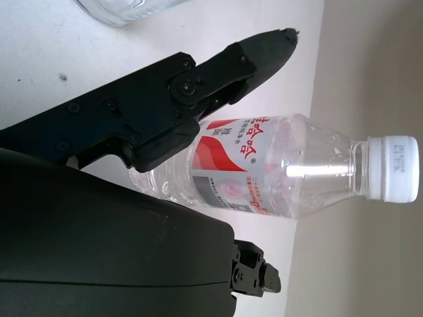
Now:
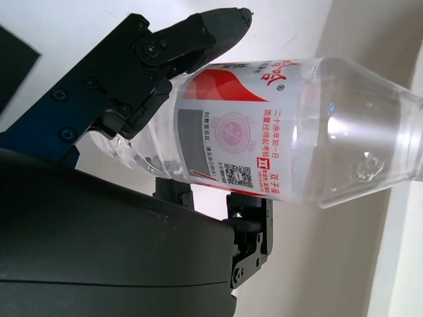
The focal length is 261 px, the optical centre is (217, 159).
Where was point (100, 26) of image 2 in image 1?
[12, 99]
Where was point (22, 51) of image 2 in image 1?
out of view
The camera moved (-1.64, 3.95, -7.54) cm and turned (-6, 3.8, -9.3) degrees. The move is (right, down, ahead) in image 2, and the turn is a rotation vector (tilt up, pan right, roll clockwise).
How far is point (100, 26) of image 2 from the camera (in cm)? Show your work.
In image 1: (12, 99)
Lens distortion: small
Without the rotation = (12, 99) rotated by (6, -3.8, 9.3) degrees = (-10, 28)
Shift in x = -10 - 100 = -110 px
Pixels from centre = -10 - 217 = -227 px
Depth = (focal length × move right - pixels from centre × move ahead) / shift = (261 × (-1.64) - (-227) × (-7.54)) / (-110) = (-428.04 - 1711.58) / (-110) = -2139.62 / (-110) = 19.5 cm
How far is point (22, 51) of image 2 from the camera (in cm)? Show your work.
In image 1: out of view, so can't triangulate
Estimated depth ≈ 15.6 cm
